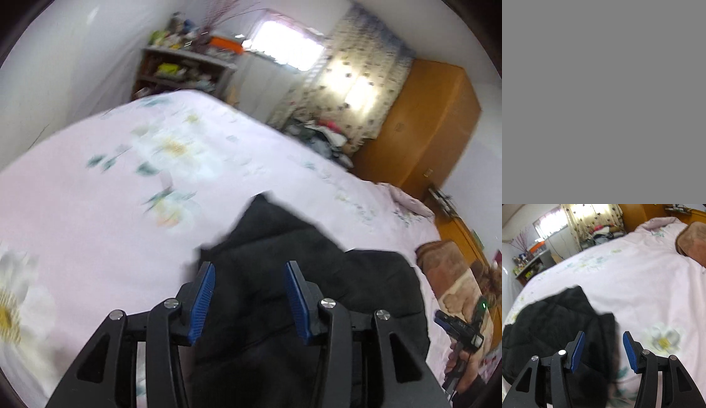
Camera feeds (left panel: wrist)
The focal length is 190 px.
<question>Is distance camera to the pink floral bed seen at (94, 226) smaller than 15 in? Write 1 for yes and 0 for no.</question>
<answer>1</answer>
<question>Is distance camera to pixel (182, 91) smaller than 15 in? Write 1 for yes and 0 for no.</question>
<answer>0</answer>
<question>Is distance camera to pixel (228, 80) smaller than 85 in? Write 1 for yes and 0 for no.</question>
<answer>1</answer>
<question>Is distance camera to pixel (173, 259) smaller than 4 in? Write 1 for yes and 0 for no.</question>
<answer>0</answer>
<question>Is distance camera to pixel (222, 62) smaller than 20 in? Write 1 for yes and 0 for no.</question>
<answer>0</answer>
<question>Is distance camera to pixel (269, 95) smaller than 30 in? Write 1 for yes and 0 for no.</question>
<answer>0</answer>
